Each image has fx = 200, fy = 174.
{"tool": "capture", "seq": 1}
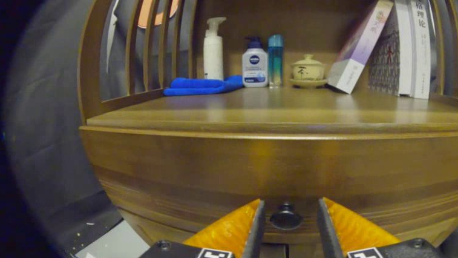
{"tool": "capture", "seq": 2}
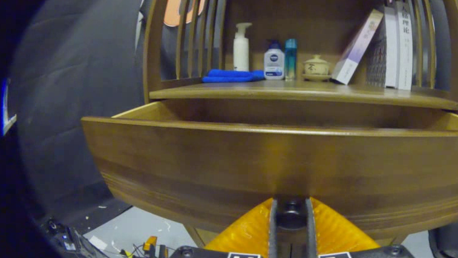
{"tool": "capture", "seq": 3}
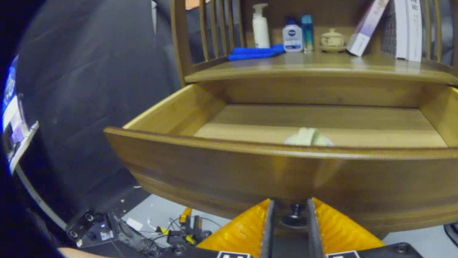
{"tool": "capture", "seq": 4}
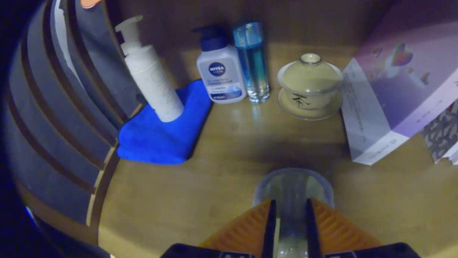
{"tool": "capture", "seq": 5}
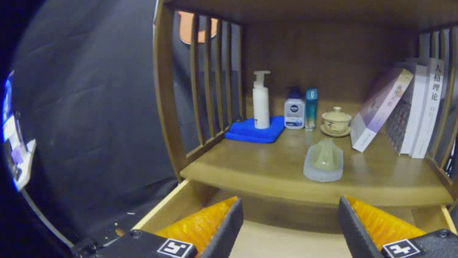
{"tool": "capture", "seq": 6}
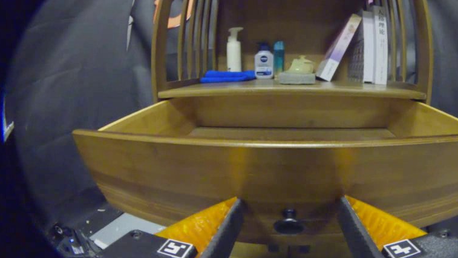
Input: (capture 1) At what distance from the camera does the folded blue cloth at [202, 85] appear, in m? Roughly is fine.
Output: around 0.37 m
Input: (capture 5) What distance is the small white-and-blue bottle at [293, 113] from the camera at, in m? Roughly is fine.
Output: around 0.53 m
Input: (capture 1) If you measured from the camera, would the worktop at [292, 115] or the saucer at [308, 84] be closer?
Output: the worktop
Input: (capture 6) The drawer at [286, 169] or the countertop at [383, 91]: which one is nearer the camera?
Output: the drawer
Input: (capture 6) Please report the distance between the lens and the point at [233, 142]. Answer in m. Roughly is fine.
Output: around 0.13 m
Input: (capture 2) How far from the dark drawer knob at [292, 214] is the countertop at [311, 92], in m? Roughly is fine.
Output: around 0.19 m
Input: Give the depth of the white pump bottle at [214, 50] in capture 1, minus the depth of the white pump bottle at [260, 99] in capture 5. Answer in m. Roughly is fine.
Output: -0.11 m
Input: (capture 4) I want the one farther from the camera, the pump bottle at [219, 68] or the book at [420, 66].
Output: the pump bottle
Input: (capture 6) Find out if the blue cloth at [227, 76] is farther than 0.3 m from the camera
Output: yes
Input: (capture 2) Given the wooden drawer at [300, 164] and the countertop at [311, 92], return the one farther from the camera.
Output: the countertop
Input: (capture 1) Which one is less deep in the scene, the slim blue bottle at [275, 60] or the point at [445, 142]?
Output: the point at [445, 142]
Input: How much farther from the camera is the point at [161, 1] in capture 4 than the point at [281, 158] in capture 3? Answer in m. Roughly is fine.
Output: 0.08 m
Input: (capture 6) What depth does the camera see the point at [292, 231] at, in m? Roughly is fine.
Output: around 0.13 m
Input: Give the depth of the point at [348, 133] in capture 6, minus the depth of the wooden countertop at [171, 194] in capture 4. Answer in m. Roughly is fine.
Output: 0.16 m
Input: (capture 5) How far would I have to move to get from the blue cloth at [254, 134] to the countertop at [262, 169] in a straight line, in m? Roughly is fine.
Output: around 0.15 m
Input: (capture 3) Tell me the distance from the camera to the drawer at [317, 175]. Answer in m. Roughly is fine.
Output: around 0.12 m
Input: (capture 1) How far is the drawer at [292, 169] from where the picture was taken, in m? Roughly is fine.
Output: around 0.13 m
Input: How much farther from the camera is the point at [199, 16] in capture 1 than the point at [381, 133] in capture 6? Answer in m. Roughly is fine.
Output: 0.11 m
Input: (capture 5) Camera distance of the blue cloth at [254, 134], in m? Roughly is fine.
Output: around 0.50 m
